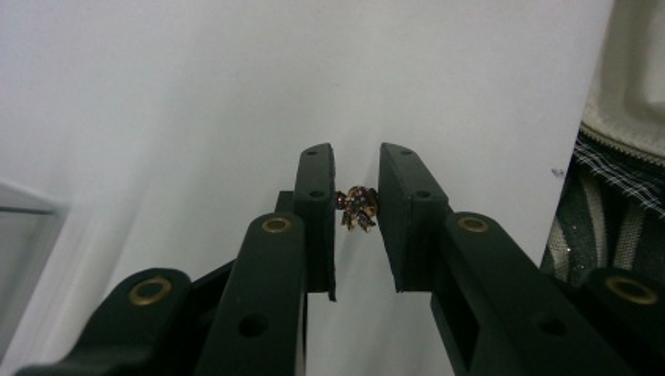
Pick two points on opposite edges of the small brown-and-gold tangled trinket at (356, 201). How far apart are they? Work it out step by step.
Actual size ≈ 1.3 cm
Opposite edges: (356, 187), (356, 223)
Size in the image = 223 − 187 = 36 px
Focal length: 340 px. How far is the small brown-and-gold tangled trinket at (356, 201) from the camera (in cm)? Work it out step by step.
Distance from the camera = focal length × actual size / size in the image = 340 × 1.3 / 36 = 12.3 cm
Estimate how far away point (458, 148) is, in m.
0.14
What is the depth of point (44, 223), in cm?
13.0
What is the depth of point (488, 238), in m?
0.07
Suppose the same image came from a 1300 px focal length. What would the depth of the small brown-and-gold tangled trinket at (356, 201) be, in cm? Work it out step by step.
Distance from the camera = focal length × actual size / size in the image = 1300 × 1.3 / 36 = 46.9 cm
